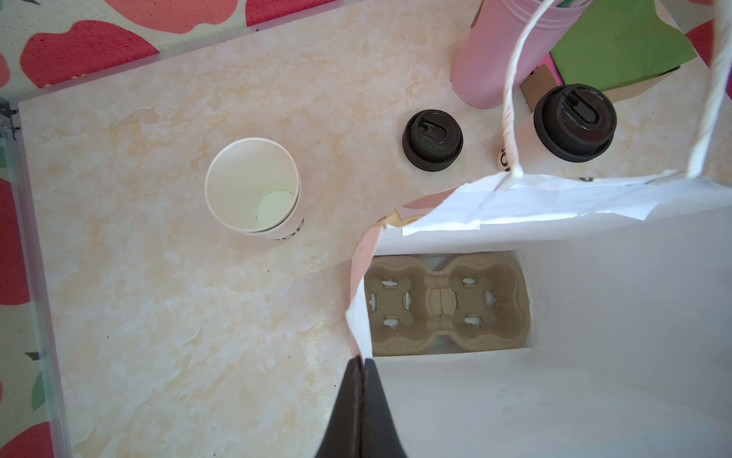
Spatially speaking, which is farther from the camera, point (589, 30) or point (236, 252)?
point (589, 30)

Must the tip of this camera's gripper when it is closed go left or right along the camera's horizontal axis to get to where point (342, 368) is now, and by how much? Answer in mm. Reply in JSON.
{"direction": "left", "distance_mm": 24}

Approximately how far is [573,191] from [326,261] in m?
0.284

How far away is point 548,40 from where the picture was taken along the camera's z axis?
301mm

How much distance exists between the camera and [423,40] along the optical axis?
0.443m

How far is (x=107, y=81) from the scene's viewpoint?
39.7cm

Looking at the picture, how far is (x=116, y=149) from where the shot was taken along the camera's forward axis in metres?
0.375

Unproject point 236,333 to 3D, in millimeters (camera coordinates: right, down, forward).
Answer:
(-161, 132, 332)

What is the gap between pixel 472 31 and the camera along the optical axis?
35.2 cm

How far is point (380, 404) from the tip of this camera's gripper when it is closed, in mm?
25

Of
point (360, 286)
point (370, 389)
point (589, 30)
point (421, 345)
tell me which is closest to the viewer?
point (370, 389)

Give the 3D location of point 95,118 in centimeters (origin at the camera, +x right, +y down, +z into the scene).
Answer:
(-39.9, -14.9, 38.4)

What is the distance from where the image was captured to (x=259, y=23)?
1.421ft

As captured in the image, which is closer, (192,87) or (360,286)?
(360,286)

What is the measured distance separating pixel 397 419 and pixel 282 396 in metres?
0.176

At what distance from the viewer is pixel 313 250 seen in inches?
14.15

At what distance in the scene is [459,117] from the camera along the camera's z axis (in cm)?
41.6

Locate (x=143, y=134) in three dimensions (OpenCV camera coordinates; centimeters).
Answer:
(-32.4, -12.5, 38.2)

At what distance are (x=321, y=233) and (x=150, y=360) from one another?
257 mm

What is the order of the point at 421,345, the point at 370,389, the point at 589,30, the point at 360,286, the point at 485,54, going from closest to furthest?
the point at 370,389, the point at 360,286, the point at 421,345, the point at 485,54, the point at 589,30

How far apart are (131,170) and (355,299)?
43.1 cm

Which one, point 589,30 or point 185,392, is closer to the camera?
point 185,392

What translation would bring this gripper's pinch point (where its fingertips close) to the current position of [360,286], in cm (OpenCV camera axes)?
(0.0, -2.4, 2.1)

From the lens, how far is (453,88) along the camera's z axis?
1.400ft

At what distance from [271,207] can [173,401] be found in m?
0.251

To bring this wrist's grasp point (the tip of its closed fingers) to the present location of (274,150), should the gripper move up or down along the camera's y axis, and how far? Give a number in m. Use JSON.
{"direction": "up", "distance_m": 0.121}

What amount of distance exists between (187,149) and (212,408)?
331 mm
